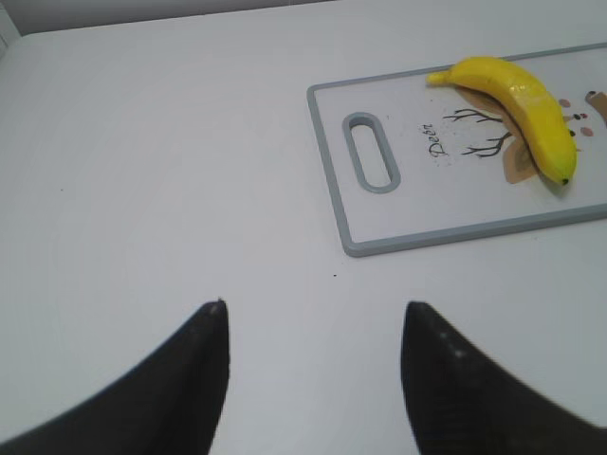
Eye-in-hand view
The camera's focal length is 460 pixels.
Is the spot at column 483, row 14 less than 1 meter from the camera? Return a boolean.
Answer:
true
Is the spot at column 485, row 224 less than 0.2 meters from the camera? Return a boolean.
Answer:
false
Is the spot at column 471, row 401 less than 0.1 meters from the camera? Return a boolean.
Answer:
true
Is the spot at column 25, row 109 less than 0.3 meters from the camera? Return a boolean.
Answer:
false
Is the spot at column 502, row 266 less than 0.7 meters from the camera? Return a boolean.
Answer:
true
